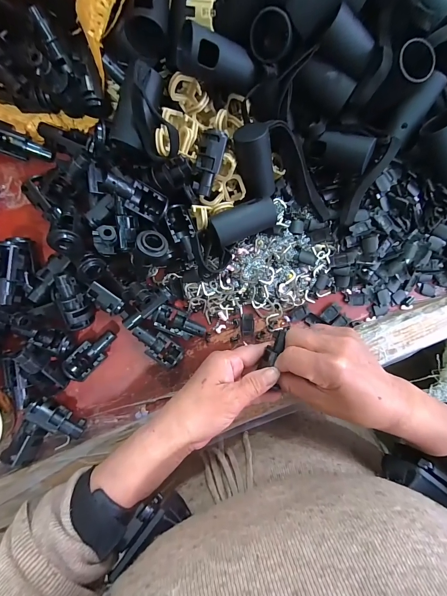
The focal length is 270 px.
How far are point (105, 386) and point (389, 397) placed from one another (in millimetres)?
259

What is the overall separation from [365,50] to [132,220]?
247mm

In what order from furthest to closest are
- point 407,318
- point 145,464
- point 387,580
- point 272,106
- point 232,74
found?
1. point 407,318
2. point 272,106
3. point 232,74
4. point 145,464
5. point 387,580

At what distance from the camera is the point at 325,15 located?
20.9cm

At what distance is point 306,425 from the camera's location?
300mm

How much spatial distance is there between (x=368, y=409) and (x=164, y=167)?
0.843 feet

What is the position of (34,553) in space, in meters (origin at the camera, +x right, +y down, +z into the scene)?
(-0.127, 0.172, 0.184)

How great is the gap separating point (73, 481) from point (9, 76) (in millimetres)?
336

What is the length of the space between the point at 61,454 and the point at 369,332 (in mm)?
334

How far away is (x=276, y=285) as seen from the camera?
0.961ft

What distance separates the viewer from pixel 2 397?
0.254 metres

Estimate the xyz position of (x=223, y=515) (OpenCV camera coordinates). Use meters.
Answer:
(0.000, 0.145, 0.182)

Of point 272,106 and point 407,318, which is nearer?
point 272,106

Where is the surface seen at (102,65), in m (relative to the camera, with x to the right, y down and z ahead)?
(-0.100, -0.192, 0.225)

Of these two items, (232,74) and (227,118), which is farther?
(227,118)

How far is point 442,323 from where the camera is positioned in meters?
0.305

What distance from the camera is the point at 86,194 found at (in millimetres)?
256

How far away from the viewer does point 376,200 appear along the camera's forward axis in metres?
0.284

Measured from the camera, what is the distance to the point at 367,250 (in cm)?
29.1

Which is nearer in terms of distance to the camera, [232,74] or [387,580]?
[387,580]

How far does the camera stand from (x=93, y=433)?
27.6 centimetres

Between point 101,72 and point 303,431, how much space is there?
1.265 ft

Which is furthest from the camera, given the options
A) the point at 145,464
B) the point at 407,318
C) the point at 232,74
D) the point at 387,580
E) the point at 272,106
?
the point at 407,318
